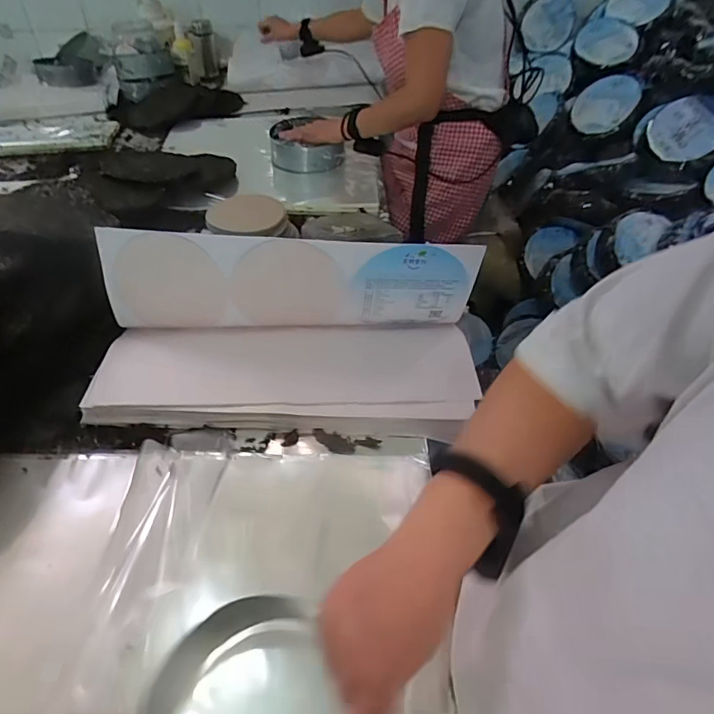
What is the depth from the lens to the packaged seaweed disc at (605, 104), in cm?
114.9
